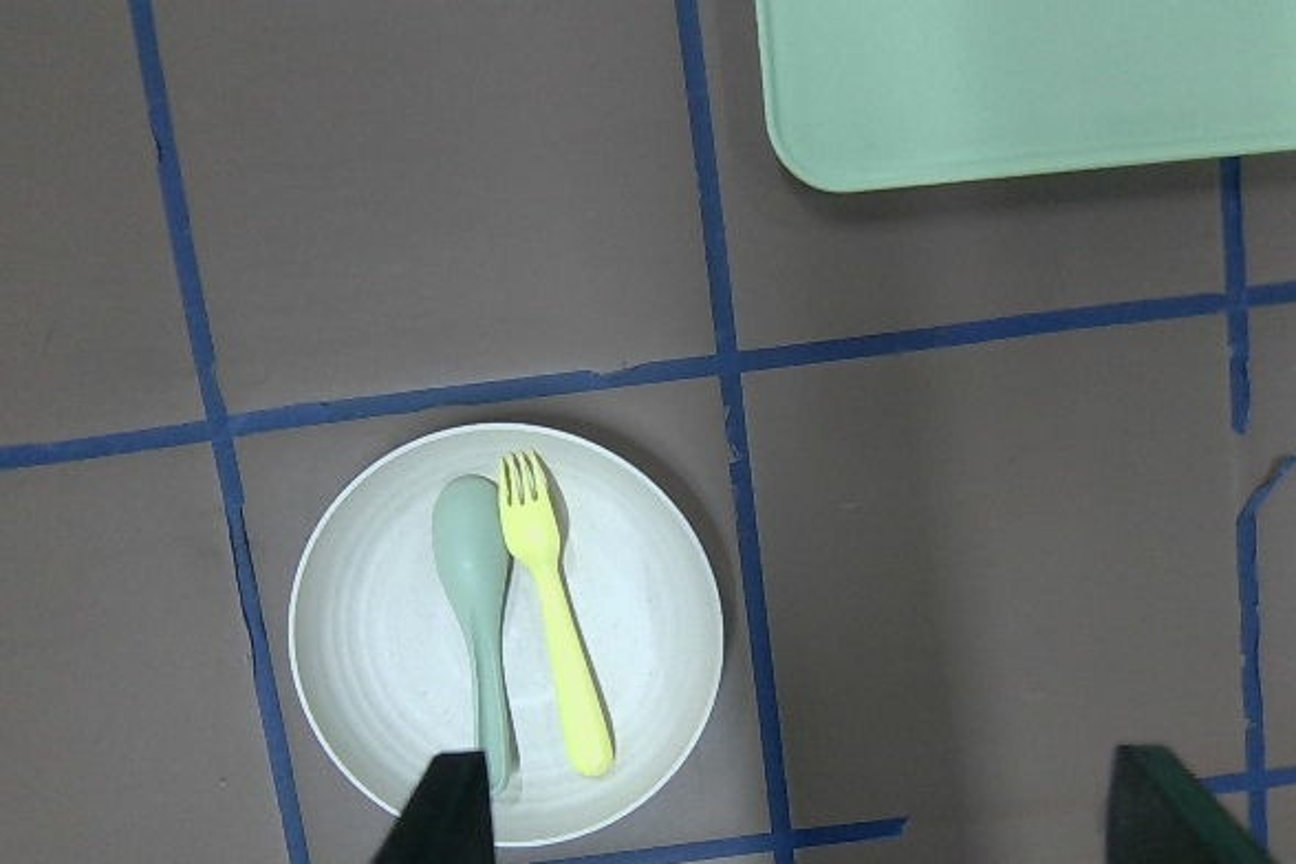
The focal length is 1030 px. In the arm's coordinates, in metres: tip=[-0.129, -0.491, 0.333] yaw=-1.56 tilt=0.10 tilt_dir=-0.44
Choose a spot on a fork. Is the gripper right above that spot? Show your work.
Fork: pixel (525, 508)
Spot straight below the gripper: (735, 524)
Offset right in the picture ≈ -0.096 m
Offset up in the picture ≈ 0.012 m
Picture right, in the arm's axes = (cos(yaw), sin(yaw)) = (cos(-1.56), sin(-1.56)) = (0.011, -1.000)
Picture up, in the arm's axes = (-sin(yaw), cos(yaw)) = (1.000, 0.011)
Move = offset right × picture right + offset up × picture up = -0.096 × (0.011, -1.000) + 0.012 × (1.000, 0.011) = (0.011, 0.096) m
Goal = tip + move = (-0.129, -0.491) + (0.011, 0.096) = (-0.118, -0.395) m
Length of the move = √(0.011² + 0.096²) = 0.097 m
Lined up (within 0.02 m)? 0.097 ≥ 0.02, so no
